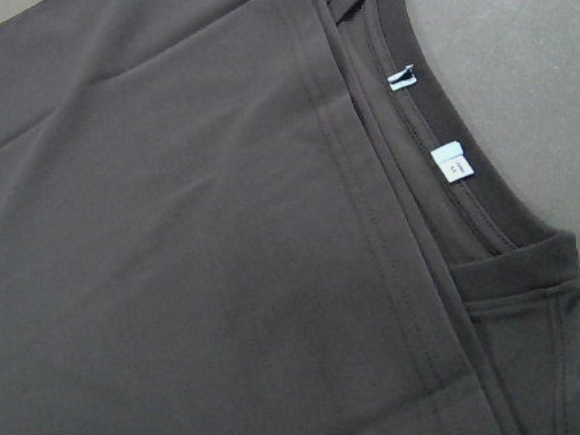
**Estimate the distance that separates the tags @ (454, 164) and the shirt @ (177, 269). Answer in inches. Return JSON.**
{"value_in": 6.0}

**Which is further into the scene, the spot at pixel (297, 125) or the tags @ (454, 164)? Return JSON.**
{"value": "spot at pixel (297, 125)"}

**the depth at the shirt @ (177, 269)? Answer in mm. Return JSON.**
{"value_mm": 331}

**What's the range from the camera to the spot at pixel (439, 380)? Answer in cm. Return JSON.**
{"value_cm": 25.8}

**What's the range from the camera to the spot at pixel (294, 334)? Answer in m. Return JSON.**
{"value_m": 0.291}

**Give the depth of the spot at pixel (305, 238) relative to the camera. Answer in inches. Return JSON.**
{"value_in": 12.0}

